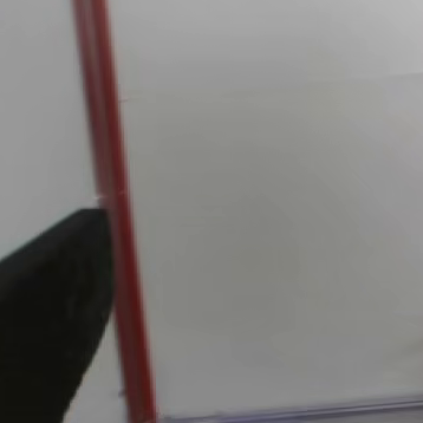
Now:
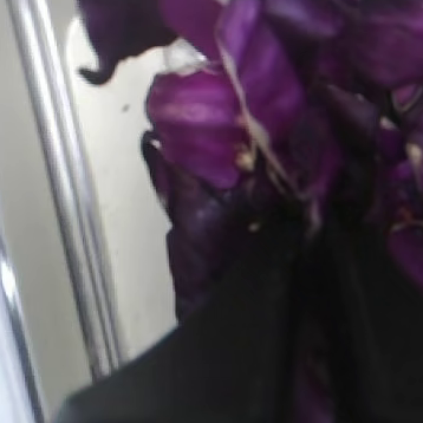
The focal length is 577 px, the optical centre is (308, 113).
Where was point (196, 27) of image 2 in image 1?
out of view
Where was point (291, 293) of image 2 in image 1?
on the gripper
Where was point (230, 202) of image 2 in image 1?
out of view
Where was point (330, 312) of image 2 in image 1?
on the gripper
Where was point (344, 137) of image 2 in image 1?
out of view
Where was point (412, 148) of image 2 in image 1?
out of view
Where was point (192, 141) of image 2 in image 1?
out of view
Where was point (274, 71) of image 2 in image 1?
out of view
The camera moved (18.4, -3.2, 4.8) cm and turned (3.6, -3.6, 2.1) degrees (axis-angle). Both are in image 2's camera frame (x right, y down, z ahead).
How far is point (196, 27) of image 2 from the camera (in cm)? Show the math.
In image 1: out of view, so can't triangulate
Depth by eye ≈ 11.6 cm
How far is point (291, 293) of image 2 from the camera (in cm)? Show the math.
In image 1: it moves with the camera, so can't triangulate
Depth by eye ≈ 8.7 cm
